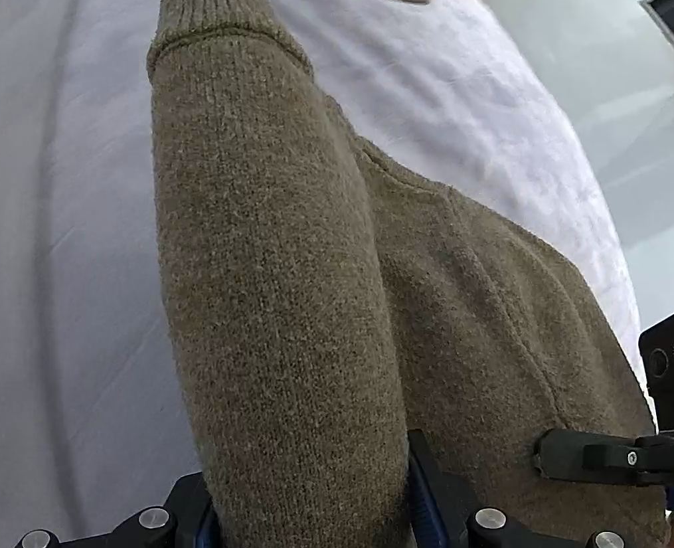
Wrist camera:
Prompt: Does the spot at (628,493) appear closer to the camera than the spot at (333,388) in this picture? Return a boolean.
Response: false

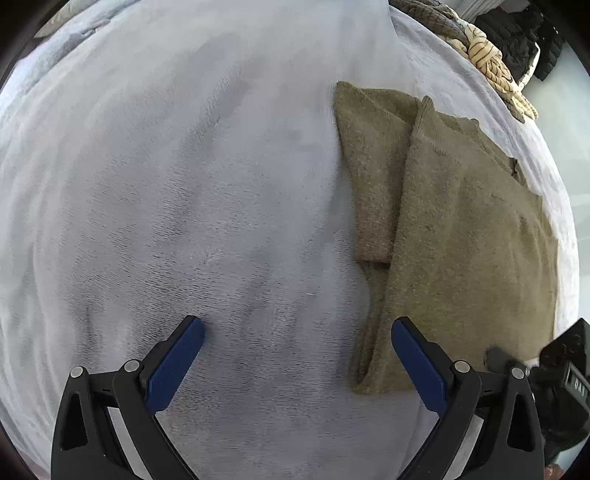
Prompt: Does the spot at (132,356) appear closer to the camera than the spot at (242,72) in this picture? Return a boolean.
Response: true

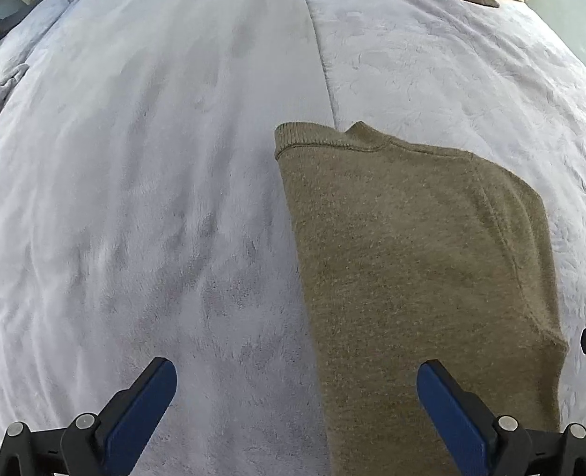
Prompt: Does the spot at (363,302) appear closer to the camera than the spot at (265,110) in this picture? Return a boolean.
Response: true

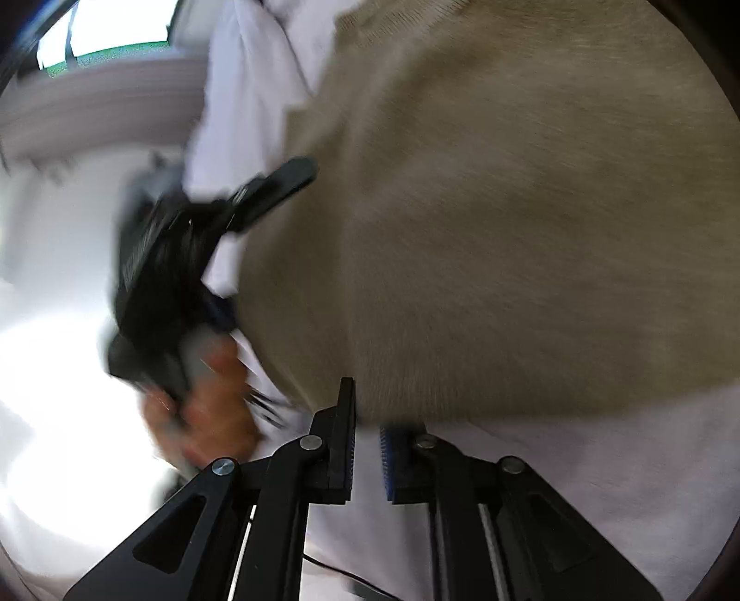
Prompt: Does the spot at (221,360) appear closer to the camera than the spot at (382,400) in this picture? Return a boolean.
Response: false

